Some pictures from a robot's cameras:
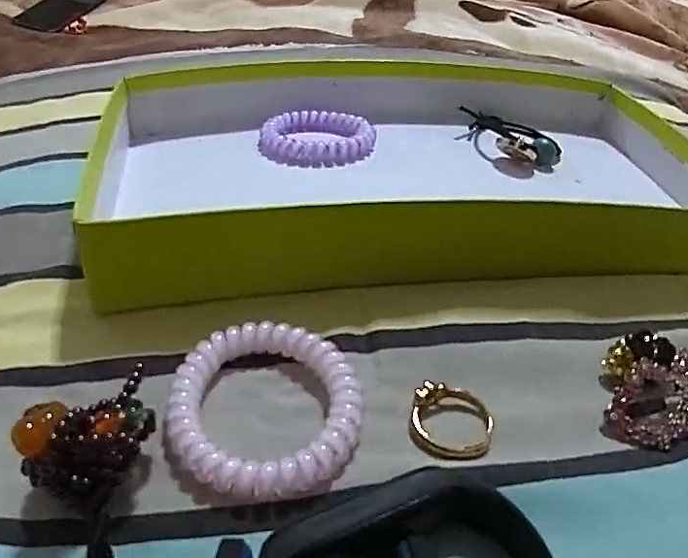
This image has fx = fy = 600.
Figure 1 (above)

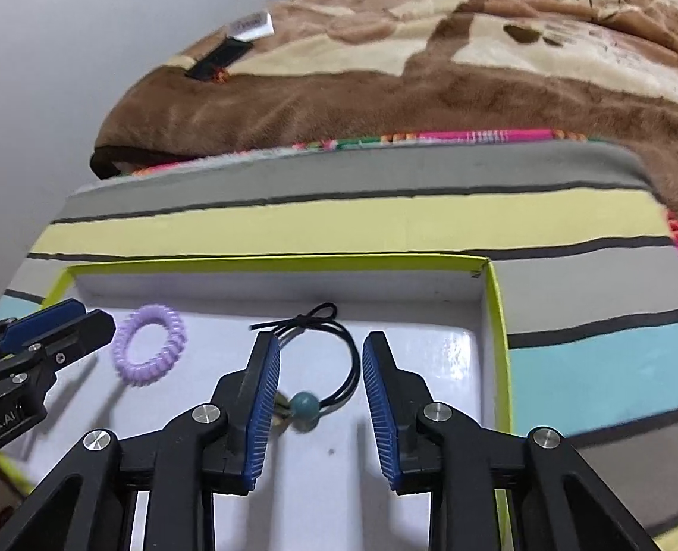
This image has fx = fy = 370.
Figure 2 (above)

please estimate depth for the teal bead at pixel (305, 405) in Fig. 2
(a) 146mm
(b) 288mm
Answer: a
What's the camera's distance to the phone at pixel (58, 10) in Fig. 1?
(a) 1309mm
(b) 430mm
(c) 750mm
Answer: c
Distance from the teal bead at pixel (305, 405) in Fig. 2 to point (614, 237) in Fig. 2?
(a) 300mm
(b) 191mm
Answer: b
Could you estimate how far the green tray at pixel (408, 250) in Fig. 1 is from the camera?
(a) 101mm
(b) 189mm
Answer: b
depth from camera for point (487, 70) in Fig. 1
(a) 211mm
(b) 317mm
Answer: b
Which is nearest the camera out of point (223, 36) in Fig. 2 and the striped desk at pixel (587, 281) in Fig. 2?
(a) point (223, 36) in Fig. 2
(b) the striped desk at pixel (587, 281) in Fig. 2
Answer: b
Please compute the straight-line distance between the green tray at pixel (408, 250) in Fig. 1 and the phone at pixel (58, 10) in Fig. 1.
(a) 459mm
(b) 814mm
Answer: b
